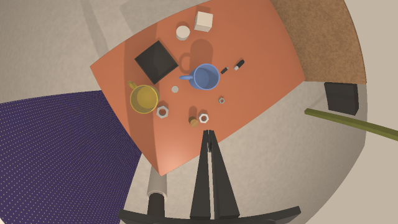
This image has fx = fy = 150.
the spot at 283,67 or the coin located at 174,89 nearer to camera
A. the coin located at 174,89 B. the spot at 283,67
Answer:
A. the coin located at 174,89
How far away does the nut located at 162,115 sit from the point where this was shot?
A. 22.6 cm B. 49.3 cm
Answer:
B. 49.3 cm
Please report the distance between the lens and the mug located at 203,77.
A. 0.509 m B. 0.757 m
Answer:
A. 0.509 m
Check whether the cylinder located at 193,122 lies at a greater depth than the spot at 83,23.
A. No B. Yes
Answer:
A. No
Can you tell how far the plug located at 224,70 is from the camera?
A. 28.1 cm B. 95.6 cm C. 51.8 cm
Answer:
C. 51.8 cm
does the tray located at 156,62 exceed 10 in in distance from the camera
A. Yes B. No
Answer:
A. Yes
